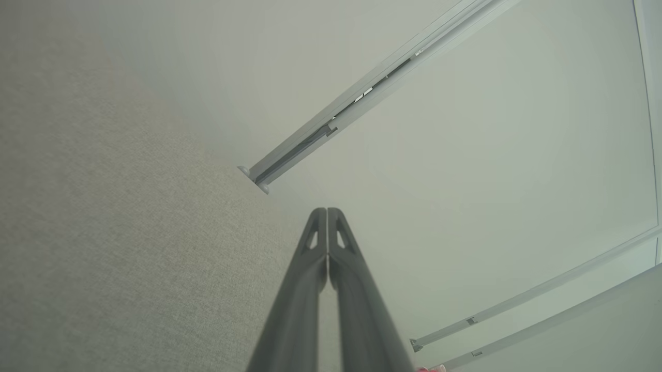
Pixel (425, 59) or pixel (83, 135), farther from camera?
pixel (425, 59)
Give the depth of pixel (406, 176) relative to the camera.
79 centimetres
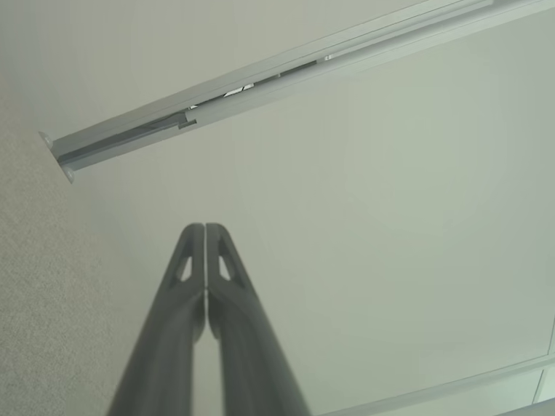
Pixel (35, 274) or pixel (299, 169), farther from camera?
pixel (299, 169)
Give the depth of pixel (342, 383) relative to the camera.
118 centimetres
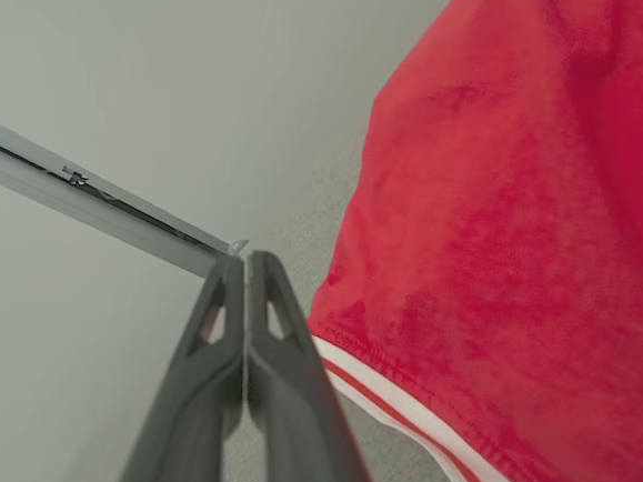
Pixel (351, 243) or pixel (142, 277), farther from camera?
pixel (142, 277)
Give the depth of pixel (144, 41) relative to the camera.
65 centimetres
